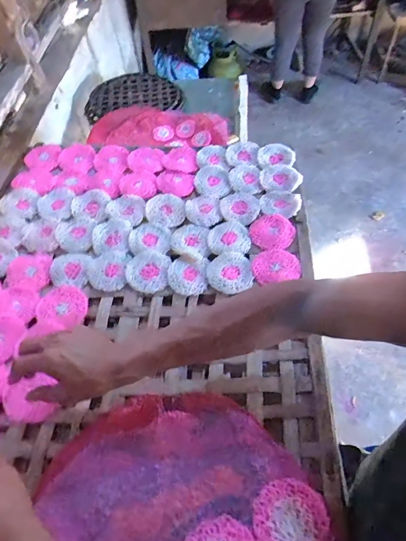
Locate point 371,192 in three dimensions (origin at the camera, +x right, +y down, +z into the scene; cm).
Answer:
(87.3, -40.7, 195.5)

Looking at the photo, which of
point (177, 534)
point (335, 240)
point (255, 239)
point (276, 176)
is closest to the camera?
point (177, 534)

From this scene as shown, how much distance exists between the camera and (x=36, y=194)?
746mm

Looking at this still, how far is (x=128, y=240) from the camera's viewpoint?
0.68 metres

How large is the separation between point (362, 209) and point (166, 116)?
1124mm

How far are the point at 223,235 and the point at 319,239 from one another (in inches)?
52.87

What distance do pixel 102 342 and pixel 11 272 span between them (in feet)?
0.88

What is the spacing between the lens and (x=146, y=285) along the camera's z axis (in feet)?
2.05

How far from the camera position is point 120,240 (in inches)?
26.65

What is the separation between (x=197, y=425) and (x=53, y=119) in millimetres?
1197

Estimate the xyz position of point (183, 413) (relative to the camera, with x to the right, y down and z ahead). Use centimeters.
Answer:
(-2.6, 18.8, 49.6)

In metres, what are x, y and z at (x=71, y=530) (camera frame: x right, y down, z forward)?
(-0.146, 0.287, 0.416)

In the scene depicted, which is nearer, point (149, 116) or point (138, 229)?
point (138, 229)

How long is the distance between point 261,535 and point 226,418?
129 millimetres

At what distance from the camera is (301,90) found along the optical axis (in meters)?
2.54

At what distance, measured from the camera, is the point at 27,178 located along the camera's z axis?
2.548 feet

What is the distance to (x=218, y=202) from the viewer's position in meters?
0.72

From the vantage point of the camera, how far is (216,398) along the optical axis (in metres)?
0.51

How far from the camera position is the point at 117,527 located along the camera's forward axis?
420 millimetres

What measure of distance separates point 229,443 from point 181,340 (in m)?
0.14

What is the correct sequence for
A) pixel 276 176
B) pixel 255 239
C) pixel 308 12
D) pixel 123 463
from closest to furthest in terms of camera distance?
pixel 123 463 < pixel 255 239 < pixel 276 176 < pixel 308 12

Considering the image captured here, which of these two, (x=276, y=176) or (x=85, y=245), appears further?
(x=276, y=176)

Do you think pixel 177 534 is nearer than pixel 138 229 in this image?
Yes
